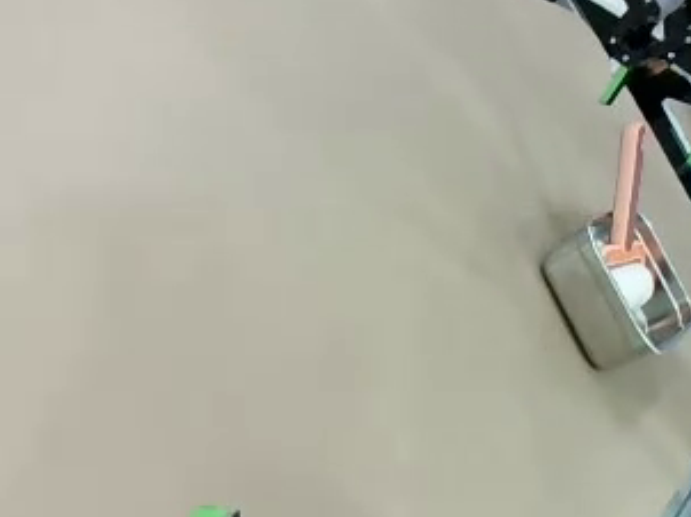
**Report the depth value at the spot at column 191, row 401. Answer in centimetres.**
about 34.7 cm

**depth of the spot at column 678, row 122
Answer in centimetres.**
about 210.2 cm

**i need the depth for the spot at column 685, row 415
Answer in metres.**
about 0.752 m

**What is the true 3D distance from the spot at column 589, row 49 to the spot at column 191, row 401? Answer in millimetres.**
about 1011 mm

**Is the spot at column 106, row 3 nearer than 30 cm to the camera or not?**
no

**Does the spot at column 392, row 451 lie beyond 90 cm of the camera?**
no

